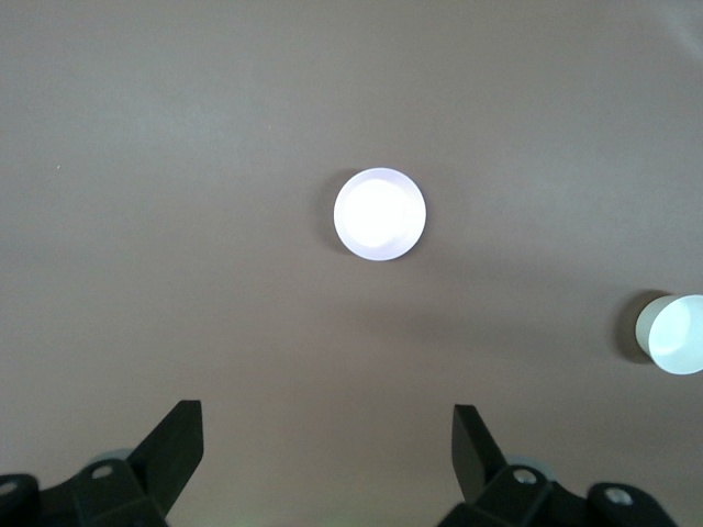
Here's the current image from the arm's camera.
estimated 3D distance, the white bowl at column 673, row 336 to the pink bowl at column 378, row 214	458mm
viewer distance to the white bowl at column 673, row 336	604mm
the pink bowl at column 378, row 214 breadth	129mm
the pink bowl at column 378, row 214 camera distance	596mm
